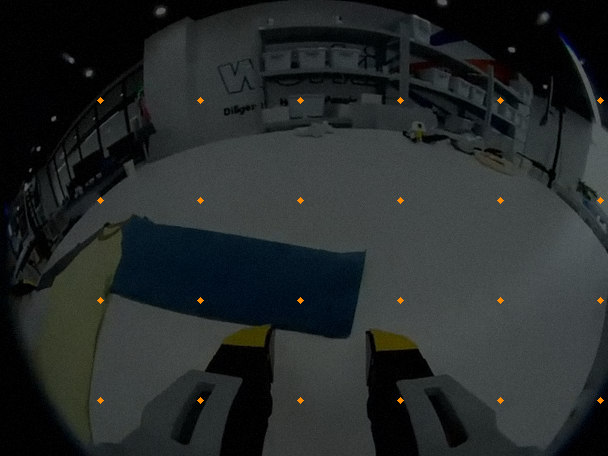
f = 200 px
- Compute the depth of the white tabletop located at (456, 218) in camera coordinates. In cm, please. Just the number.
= 24.7
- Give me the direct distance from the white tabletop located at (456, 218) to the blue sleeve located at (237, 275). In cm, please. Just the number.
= 30.0
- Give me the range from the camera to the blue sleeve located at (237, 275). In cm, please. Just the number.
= 18.0
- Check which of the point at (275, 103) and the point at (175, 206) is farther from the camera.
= point at (275, 103)
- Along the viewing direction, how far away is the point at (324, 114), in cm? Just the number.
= 209.4
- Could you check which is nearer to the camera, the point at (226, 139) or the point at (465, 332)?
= point at (465, 332)
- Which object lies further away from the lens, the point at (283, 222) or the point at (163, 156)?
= point at (163, 156)
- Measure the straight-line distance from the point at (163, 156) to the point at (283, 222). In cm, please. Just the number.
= 247.8
